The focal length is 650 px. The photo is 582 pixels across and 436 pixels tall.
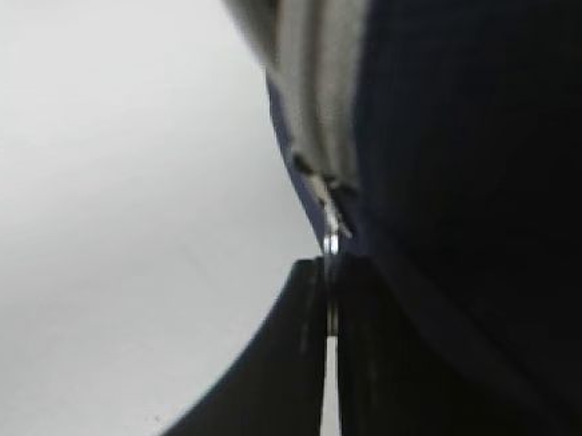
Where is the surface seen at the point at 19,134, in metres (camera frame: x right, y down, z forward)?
(-0.086, -0.027, 0.216)

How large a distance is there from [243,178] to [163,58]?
54 millimetres

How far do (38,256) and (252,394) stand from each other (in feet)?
0.461

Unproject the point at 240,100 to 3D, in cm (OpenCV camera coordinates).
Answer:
(-1.6, -3.8, 21.0)

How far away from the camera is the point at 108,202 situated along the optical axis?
0.204 meters

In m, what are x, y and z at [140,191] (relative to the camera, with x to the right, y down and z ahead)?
(-0.046, -0.008, 0.204)

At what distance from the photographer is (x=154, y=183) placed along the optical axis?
0.204 metres

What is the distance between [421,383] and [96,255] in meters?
0.140

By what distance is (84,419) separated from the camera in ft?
0.609

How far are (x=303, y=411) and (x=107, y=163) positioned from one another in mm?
151

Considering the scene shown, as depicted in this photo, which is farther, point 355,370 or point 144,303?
point 144,303

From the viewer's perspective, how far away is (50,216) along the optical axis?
205 millimetres

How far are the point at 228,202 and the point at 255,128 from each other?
25 mm

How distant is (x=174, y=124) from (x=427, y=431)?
158mm

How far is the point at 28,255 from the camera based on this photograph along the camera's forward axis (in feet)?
0.659

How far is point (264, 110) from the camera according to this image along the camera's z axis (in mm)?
207

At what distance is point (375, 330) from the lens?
9.2cm

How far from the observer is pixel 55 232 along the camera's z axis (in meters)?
0.202

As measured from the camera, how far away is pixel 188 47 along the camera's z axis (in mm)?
221

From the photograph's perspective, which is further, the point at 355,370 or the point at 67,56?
the point at 67,56

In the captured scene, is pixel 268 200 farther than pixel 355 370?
Yes
